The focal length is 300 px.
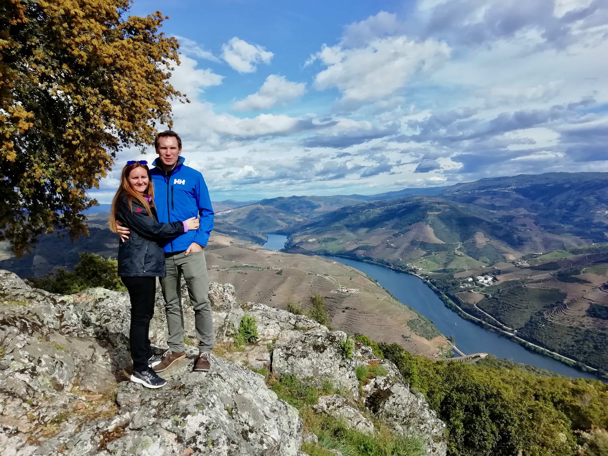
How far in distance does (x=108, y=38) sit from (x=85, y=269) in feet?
50.2

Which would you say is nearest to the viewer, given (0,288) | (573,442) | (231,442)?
(231,442)

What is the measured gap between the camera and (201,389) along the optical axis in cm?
519

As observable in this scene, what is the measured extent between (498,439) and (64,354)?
29.2 meters

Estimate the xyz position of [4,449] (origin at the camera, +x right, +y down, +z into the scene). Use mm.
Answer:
(-3815, 2821, 3762)

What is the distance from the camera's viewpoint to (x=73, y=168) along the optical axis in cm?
1191

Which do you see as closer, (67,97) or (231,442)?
(231,442)

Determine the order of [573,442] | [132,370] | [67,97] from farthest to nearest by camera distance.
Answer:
1. [573,442]
2. [67,97]
3. [132,370]

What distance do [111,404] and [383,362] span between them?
1335 centimetres

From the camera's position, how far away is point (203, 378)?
5441 mm

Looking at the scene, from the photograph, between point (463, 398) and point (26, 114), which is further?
point (463, 398)

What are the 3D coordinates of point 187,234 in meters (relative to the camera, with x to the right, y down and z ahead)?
(-2.16, 0.12, 5.46)

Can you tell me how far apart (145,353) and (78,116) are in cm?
1088

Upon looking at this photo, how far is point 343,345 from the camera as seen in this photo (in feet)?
44.6

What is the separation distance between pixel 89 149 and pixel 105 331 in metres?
8.32

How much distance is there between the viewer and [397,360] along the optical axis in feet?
96.9

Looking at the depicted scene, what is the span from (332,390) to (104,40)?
16536 mm

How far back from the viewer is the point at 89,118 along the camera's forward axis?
1172cm

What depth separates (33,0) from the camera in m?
9.78

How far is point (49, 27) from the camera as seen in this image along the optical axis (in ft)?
34.6

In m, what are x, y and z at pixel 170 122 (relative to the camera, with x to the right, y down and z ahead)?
(-6.53, -5.13, 14.42)

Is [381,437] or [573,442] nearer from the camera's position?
[381,437]

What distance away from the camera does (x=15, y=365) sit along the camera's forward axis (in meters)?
4.85
